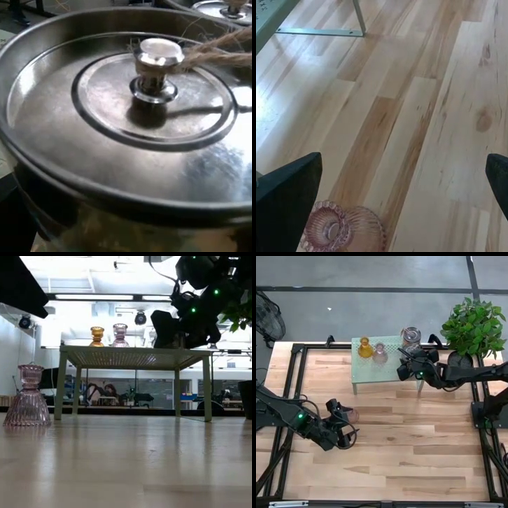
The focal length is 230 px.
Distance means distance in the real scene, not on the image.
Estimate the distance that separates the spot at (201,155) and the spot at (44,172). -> approx 5 centimetres
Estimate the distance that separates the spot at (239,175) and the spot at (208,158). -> approx 1 centimetre
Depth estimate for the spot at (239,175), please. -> 8 centimetres.
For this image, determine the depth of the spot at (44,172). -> The camera is 5 centimetres from the spot at (44,172).
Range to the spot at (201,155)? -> 8 centimetres or so.
